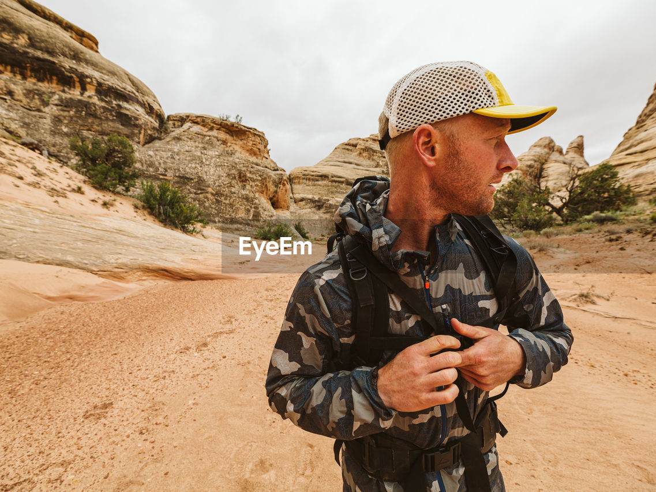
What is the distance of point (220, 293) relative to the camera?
640 cm

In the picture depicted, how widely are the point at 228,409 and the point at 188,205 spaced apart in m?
17.4

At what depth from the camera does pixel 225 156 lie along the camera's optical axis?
23937 mm

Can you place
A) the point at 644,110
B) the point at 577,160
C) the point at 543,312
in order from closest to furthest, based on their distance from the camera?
the point at 543,312 < the point at 644,110 < the point at 577,160

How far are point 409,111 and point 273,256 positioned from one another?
12.7 m

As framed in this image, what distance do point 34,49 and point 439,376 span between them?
1009 inches

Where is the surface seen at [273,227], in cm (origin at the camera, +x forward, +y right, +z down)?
(2404, -479, -167)

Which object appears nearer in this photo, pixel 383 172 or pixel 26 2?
pixel 26 2

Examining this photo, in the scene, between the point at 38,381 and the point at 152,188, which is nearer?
the point at 38,381

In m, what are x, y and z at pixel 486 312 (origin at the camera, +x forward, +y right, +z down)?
(1.16, 0.69, 0.29)

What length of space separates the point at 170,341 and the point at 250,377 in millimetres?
1569

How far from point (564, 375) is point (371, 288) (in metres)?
3.99

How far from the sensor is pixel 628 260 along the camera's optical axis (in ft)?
26.1

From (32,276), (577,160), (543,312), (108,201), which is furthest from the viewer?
(577,160)

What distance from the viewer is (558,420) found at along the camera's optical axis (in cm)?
270

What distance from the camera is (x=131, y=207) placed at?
14.2 meters

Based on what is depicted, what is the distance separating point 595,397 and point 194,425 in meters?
4.30

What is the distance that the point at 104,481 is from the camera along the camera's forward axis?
78.4 inches

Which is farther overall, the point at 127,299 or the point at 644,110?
the point at 644,110

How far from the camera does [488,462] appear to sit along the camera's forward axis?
126 cm

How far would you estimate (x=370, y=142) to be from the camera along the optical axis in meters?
48.3

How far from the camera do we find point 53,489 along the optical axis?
75.6 inches

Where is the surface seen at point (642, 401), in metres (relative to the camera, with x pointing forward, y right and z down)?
(2.87, 3.42, 1.69)
